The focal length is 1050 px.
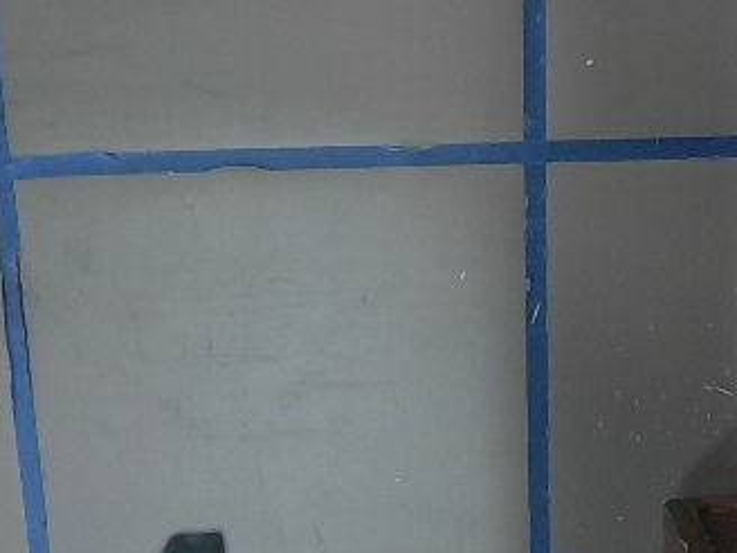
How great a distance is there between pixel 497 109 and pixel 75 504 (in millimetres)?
268

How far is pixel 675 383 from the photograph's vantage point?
0.466 m

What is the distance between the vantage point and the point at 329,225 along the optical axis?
471 mm

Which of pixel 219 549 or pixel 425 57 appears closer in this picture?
pixel 219 549

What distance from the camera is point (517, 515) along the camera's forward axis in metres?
0.484

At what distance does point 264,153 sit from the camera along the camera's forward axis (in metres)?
0.469

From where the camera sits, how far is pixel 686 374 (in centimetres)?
46.4

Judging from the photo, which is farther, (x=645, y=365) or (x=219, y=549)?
(x=645, y=365)

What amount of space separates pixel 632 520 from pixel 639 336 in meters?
0.088

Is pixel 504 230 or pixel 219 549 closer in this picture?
pixel 219 549

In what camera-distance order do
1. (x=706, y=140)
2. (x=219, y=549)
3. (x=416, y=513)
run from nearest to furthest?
(x=219, y=549) → (x=706, y=140) → (x=416, y=513)

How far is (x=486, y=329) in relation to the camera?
18.54 inches

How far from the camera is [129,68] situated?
469mm

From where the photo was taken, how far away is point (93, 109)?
0.474 metres

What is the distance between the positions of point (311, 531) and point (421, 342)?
0.105 meters

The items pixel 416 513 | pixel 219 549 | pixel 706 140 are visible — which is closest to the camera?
pixel 219 549

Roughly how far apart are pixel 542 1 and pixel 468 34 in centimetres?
3.5

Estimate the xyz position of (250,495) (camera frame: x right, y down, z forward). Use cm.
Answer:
(-5.4, 10.2, 49.6)

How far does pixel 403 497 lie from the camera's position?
1.601 feet

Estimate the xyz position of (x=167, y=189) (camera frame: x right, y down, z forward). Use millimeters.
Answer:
(-88, -38, 476)

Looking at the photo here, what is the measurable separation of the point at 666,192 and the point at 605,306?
57 millimetres

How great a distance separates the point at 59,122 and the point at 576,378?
25.6cm

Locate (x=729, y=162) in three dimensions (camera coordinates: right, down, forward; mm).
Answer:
(157, -50, 447)
